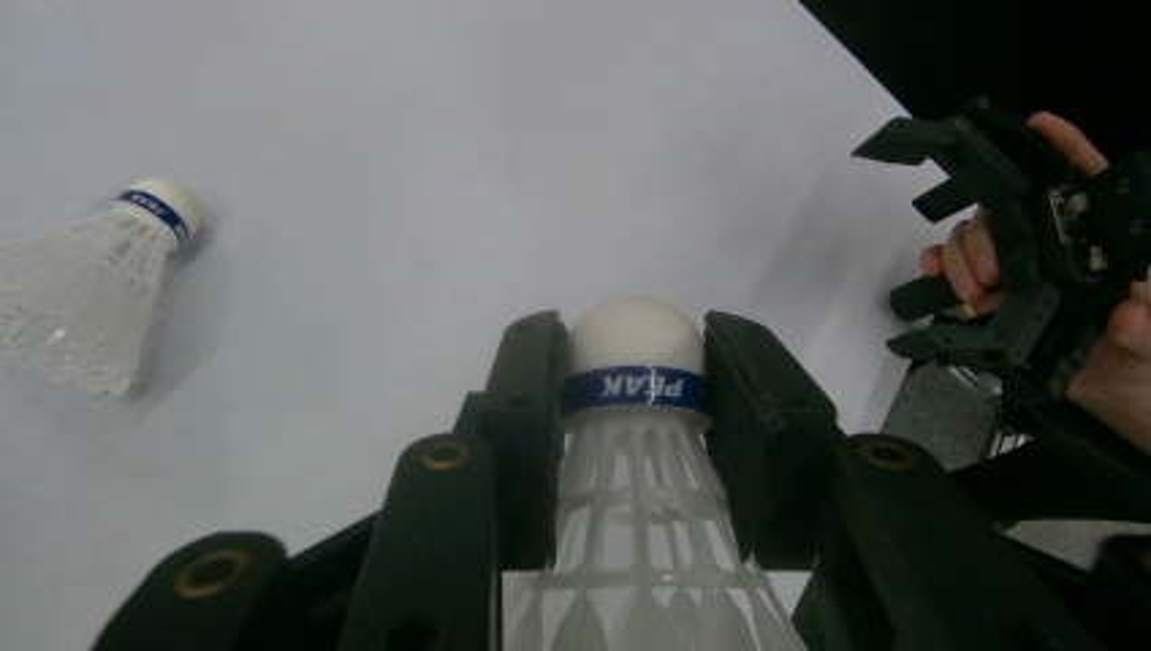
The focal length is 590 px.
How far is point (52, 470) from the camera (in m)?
0.21
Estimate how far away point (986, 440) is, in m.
1.38
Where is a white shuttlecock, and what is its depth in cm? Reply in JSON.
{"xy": [82, 275], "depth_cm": 19.8}
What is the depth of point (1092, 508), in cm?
42.9
